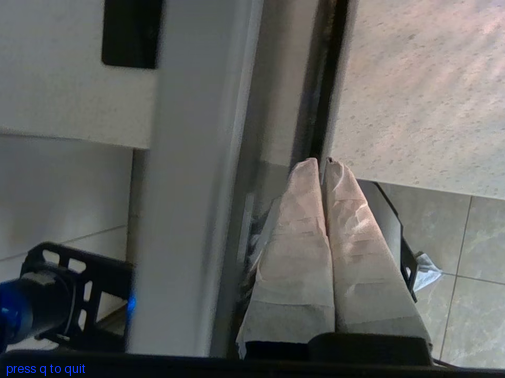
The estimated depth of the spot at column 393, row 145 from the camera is 13.9in.
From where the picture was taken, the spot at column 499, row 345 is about 41.6in away.
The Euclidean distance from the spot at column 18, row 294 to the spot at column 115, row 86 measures 11.1in.
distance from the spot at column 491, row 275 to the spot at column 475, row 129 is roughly 38.1in
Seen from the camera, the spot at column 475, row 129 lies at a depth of 12.8in.
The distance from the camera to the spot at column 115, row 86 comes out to 18.2in.
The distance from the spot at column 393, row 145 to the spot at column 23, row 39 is 20.7in.
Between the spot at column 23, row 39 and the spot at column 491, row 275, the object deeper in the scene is the spot at column 491, row 275.
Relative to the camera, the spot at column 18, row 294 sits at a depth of 16.8in.
